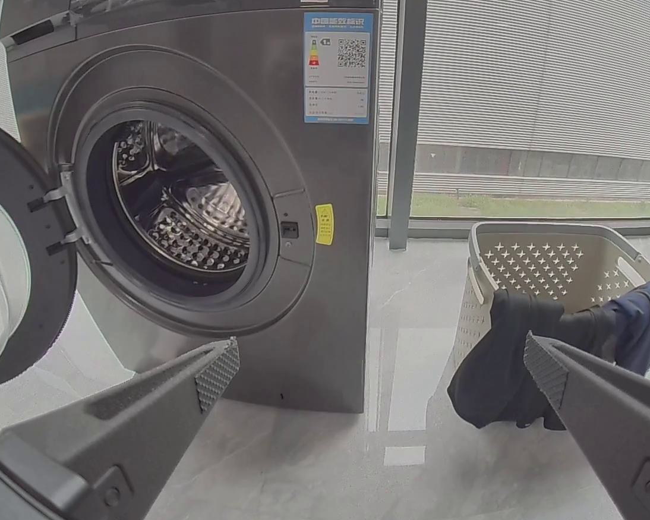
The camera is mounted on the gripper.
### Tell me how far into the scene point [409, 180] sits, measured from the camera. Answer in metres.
0.963

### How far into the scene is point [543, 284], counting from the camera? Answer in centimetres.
64.9

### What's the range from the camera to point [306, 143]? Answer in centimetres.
30.7

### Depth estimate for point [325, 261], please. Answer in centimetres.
39.7

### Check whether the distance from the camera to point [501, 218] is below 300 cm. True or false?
true

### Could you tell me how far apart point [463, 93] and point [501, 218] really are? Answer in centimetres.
56.8

